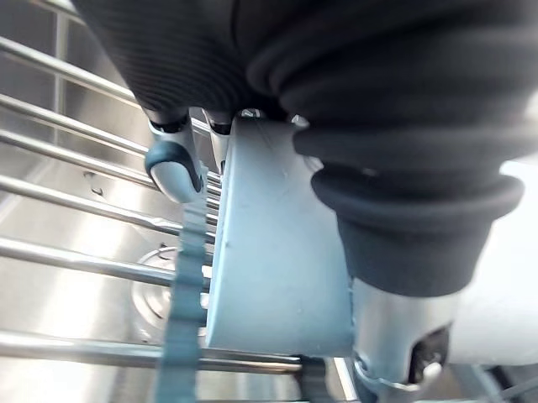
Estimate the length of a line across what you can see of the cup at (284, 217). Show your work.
Physical size ≈ 7.9 cm
Edges: (278, 353), (289, 123)
Size in the image = √((289 - 278)² + (353 - 123)²) = 230 px
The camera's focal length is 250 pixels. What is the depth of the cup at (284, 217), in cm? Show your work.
Depth = focal length · physical size / size in the image = 250 · 7.9 / 230 = 8.6 cm
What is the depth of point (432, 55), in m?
0.043
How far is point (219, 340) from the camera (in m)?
0.088
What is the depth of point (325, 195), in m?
0.064
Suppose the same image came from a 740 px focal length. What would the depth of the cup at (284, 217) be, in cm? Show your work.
Depth = focal length · physical size / size in the image = 740 · 7.9 / 230 = 25.4 cm
